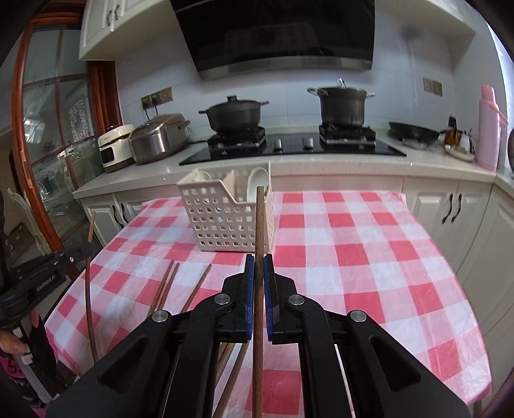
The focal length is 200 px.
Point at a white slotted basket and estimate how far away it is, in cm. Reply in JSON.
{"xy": [222, 219], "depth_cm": 33.5}
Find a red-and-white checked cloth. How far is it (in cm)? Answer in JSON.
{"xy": [352, 250], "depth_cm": 32.9}
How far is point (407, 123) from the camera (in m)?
0.846
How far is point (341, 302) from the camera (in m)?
0.242
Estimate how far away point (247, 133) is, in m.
0.732
